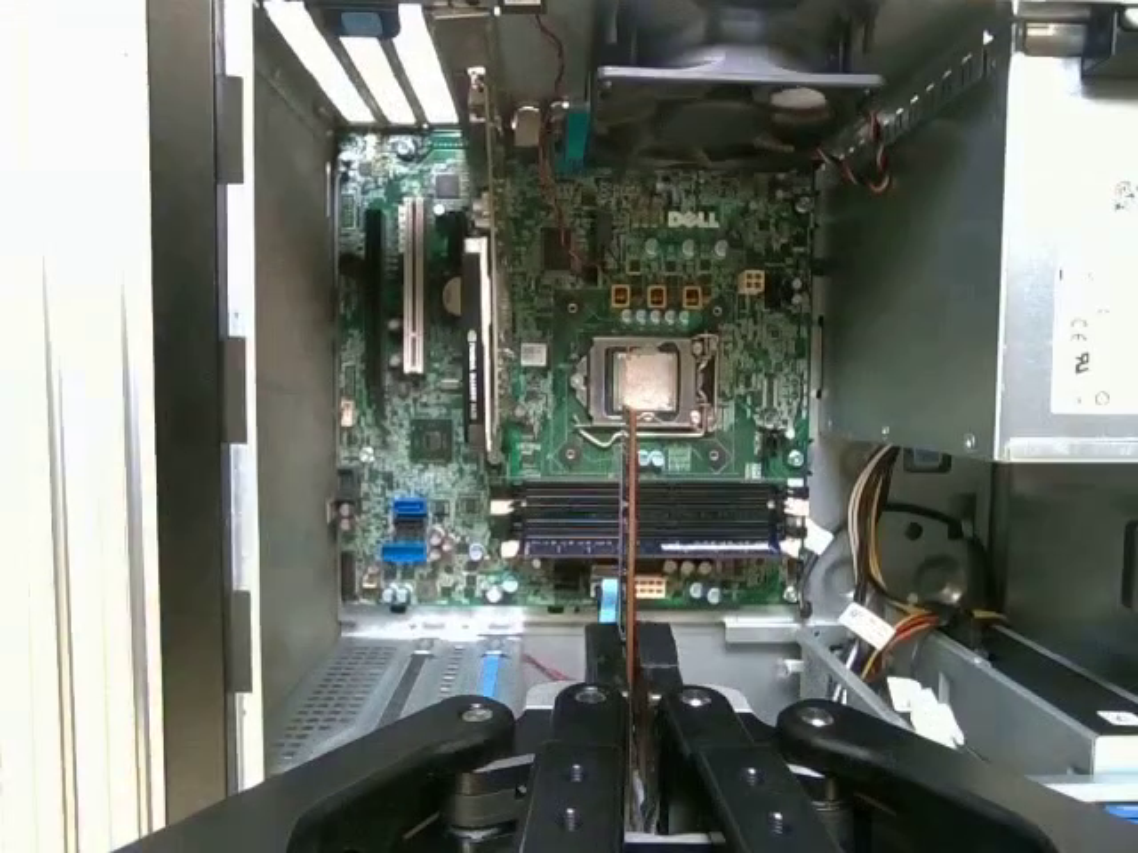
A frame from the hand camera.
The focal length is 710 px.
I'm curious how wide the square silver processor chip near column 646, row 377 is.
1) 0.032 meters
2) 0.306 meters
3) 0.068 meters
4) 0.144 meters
1
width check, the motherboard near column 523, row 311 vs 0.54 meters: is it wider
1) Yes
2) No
2
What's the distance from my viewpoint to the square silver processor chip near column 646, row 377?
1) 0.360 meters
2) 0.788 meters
1
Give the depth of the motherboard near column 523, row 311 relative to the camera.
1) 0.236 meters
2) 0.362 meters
2
